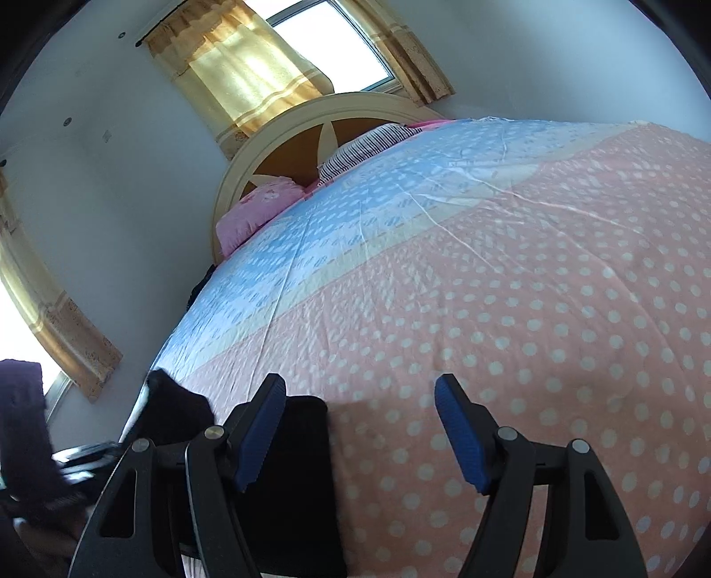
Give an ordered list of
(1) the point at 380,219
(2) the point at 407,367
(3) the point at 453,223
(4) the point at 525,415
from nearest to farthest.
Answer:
(4) the point at 525,415
(2) the point at 407,367
(3) the point at 453,223
(1) the point at 380,219

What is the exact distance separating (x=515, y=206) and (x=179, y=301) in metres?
2.391

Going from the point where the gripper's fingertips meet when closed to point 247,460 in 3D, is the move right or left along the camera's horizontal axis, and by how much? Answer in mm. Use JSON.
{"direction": "left", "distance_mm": 35}

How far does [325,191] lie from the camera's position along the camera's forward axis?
1.152 m

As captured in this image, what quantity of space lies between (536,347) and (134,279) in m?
2.340

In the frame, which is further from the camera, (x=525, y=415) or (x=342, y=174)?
(x=342, y=174)

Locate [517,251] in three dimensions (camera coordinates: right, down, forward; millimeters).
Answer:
(148, -50, 219)

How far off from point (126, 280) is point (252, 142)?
1.370 meters

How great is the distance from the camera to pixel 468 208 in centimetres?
34.4

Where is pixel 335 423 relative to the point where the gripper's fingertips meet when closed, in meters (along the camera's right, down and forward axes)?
(-0.019, 0.053, 0.067)

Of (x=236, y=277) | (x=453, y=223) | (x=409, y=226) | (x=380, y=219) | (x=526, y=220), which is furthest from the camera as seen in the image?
(x=236, y=277)

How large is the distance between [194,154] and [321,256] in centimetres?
180.3

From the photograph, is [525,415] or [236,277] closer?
[525,415]

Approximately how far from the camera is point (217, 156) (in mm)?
1547

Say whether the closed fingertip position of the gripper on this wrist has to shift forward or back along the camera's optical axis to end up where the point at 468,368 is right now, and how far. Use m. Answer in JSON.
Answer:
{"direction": "forward", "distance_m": 0.037}

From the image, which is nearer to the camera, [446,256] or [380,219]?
[446,256]

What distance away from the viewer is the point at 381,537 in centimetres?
11.5

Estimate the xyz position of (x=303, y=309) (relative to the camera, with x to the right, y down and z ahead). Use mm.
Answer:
(-81, 5, 401)

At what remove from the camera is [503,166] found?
382 mm

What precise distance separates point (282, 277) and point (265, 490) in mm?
479

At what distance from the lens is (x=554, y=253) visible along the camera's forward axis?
184 millimetres

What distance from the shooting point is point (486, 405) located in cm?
14.0

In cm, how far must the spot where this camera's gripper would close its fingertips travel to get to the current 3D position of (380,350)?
10.3

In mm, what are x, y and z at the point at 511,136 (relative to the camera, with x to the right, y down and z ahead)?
(373, -412, 493)

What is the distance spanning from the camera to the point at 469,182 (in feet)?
1.337

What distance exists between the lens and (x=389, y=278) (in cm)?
31.9

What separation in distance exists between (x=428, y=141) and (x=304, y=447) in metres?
1.075
